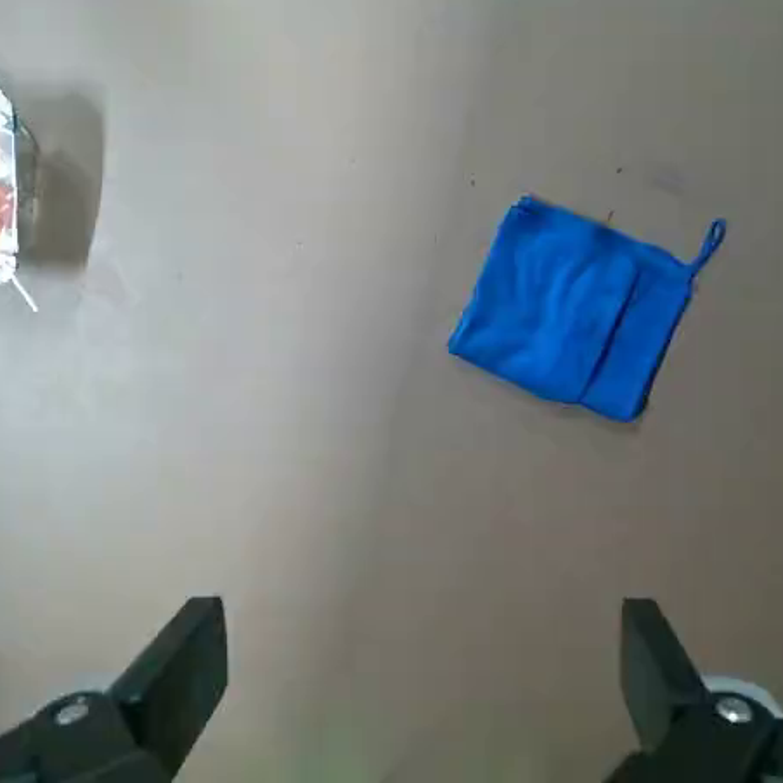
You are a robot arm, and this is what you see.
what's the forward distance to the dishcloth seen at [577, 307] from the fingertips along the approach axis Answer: About 419 mm.
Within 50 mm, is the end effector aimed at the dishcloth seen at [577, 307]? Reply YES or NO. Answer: NO.
